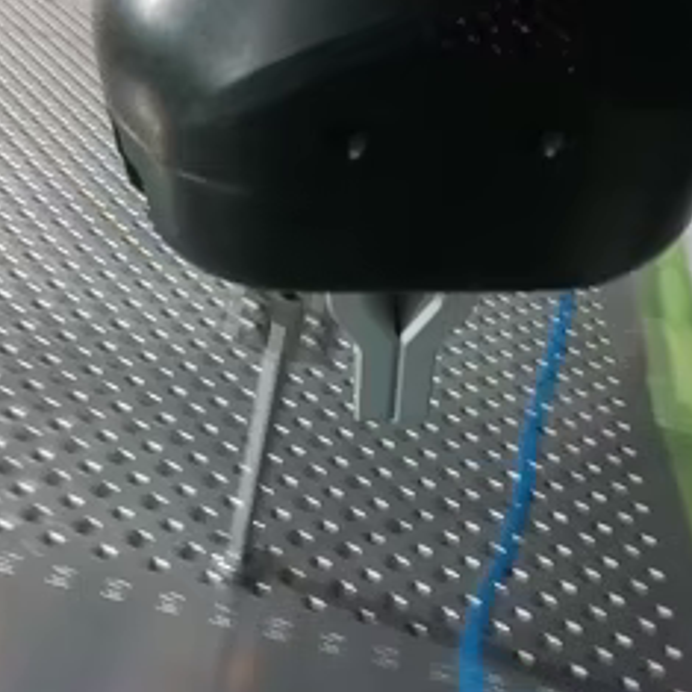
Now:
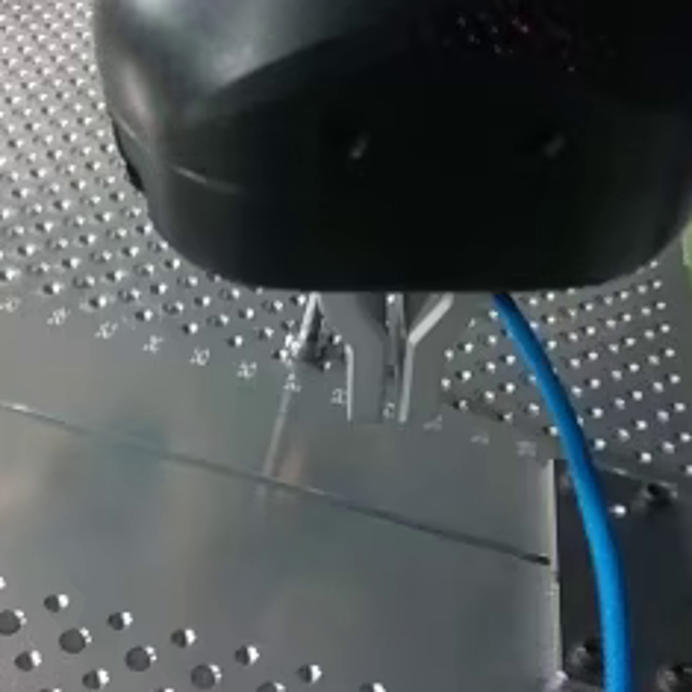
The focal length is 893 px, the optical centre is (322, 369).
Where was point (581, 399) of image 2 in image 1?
[556, 611]
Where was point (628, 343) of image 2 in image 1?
[604, 531]
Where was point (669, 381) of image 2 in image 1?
[651, 578]
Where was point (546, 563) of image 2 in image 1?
out of view
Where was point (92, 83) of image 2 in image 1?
[19, 246]
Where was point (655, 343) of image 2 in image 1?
[633, 528]
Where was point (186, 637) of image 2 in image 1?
out of view
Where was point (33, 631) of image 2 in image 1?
out of view
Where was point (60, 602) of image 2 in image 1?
out of view
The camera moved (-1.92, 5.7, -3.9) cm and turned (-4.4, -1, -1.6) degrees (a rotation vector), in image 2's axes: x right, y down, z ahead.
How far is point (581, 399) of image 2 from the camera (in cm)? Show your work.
Same point in image 1: (556, 611)
Lens distortion: small
Corrected for the turn = (556, 611) rotated by (4.4, 1, 1.6) degrees = (563, 546)
Shift in y = 546 - 399 = 147 px
Pixels from centre = 546 - 369 = 177 px
Depth = (focal length * move down - pixels from centre * move ahead) / shift = (893 * 5.7 - 177 * (-3.9)) / 147 = (5090.1 - (-690.3)) / 147 = 5780.4 / 147 = 39.3 cm
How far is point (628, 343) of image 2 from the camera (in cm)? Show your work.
Same point in image 1: (604, 531)
Lens distortion: small
Corrected for the turn = (604, 531) rotated by (4.4, 1, 1.6) degrees = (614, 470)
Shift in y = 470 - 343 = 127 px
Pixels from centre = 470 - 369 = 101 px
Depth = (focal length * move down - pixels from centre * move ahead) / shift = (893 * 5.7 - 101 * (-3.9)) / 127 = (5090.1 - (-393.9)) / 127 = 5484 / 127 = 43.2 cm
